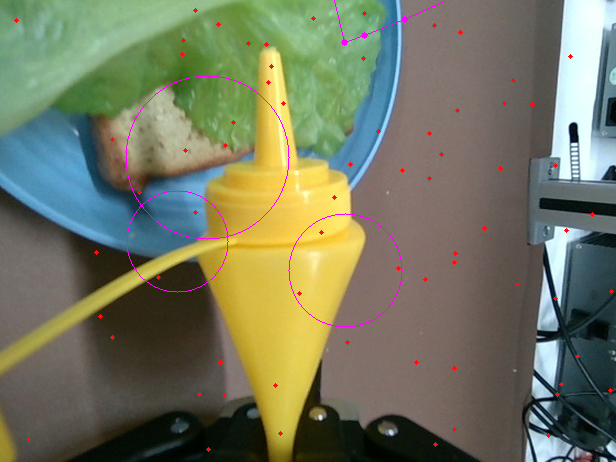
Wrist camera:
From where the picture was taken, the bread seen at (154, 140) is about sixteen centimetres away.
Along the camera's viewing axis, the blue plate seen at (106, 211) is sixteen centimetres out.
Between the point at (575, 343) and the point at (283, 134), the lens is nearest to the point at (283, 134).
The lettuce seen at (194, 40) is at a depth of fourteen centimetres.
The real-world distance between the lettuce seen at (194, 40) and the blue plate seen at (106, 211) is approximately seven centimetres.
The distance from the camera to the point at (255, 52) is sixteen centimetres.
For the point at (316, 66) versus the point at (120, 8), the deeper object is the point at (316, 66).
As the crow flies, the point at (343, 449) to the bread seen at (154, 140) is twelve centimetres.
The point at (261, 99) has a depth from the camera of ten centimetres.
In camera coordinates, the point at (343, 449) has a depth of ten centimetres.
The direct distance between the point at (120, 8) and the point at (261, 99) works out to five centimetres.
